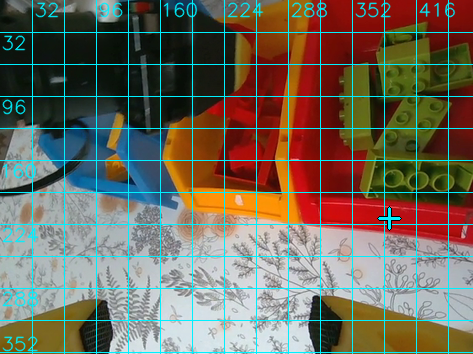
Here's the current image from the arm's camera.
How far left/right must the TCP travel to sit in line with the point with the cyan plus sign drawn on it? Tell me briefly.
From here, 12.5 centimetres to the right.
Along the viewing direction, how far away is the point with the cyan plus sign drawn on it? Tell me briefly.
22.4 centimetres from the camera.
